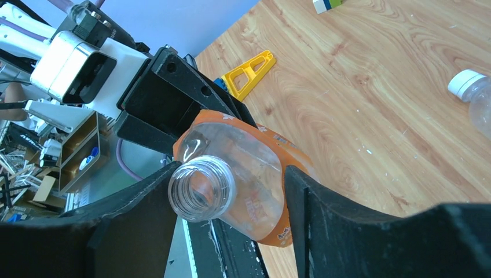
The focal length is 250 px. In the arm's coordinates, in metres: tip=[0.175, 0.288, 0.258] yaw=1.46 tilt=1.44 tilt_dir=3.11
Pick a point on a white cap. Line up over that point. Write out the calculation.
White cap: at (468, 76)
Going straight down, the gripper lands at: (233, 167)
Error right in the picture ≈ 0.185 m
Error up in the picture ≈ 0.142 m
Picture right, in the arm's axes = (cos(yaw), sin(yaw)) = (cos(1.46), sin(1.46)) = (0.111, 0.994)
Picture up, in the arm's axes = (-sin(yaw), cos(yaw)) = (-0.994, 0.111)
Move = error right * picture right + error up * picture up = 0.185 * (0.111, 0.994) + 0.142 * (-0.994, 0.111) = (-0.121, 0.200) m
Goal = tip + move = (0.175, 0.288) + (-0.121, 0.200) = (0.054, 0.488) m
Length of the move = sqrt((-0.121)^2 + 0.200^2) = 0.234 m
Lined up before moving (within 0.02 m)? 0.234 >= 0.02, so no
